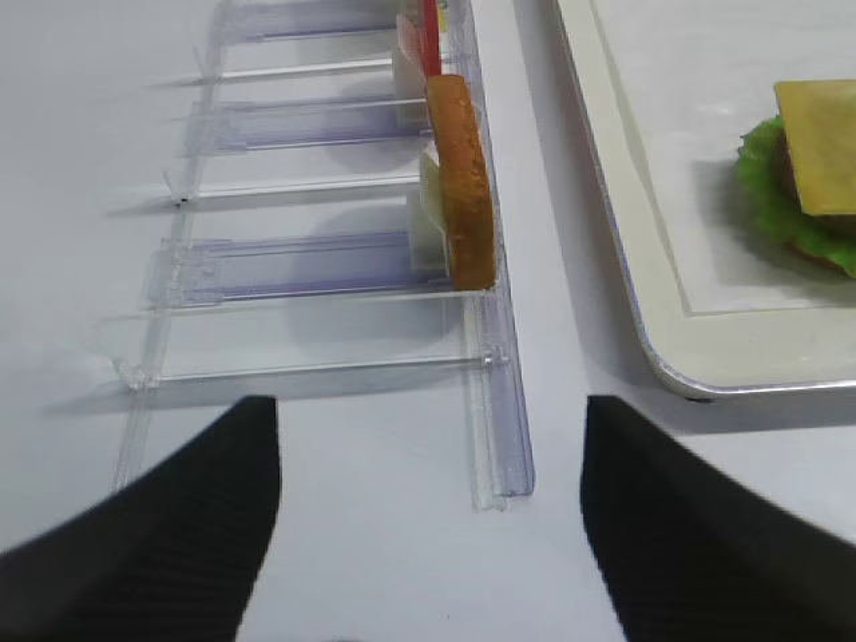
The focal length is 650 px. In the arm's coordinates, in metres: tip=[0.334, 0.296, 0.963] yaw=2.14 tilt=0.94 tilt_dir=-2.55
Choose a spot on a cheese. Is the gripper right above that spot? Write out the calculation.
Cheese: pixel (819, 107)
Spot straight below the gripper: (445, 585)
Offset right in the picture ≈ 0.187 m
Offset up in the picture ≈ 0.205 m
Picture right, in the arm's axes = (cos(yaw), sin(yaw)) = (cos(2.14), sin(2.14)) = (-0.539, 0.842)
Picture up, in the arm's axes = (-sin(yaw), cos(yaw)) = (-0.842, -0.539)
Move = offset right × picture right + offset up × picture up = 0.187 × (-0.539, 0.842) + 0.205 × (-0.842, -0.539) = (-0.273, 0.047) m
Goal = tip + move = (0.334, 0.296) + (-0.273, 0.047) = (0.061, 0.343) m
Length of the move = √((-0.273)² + 0.047²) = 0.277 m
Lined up (within 0.02 m)? 0.277 ≥ 0.02, so no
